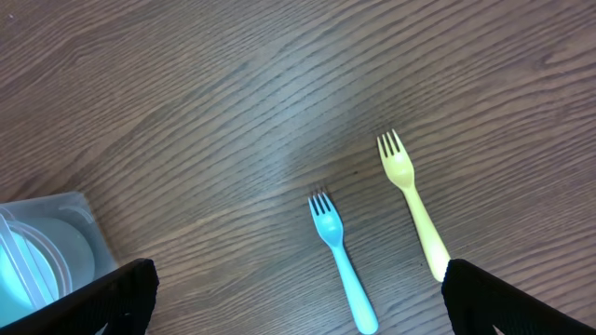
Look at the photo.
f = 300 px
### How far apart are the point at (367, 157) and the point at (69, 305) in real space, point to point? In cm, please. Return JSON.
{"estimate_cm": 25.9}

### Could you estimate how far the point at (69, 305) is from the camera? In cm, please. Return JSON.
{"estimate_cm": 6.4}

### Please tell me the depth of the point at (281, 311) as seen from the camera. In cm, please. Return JSON.
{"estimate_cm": 31.9}

### Of the point at (487, 81) and the point at (121, 223), which one is farther from the camera? Return JSON.
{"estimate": "point at (121, 223)"}

### I need to know: is the point at (38, 113) over 18 cm from the camera? Return JSON.
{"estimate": true}

### camera to the point at (69, 128) distance pls
In cm, please. Return JSON.
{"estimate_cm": 31.2}

### What's the range from the camera to the point at (367, 157)? In cm, please. Return JSON.
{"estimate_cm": 29.1}

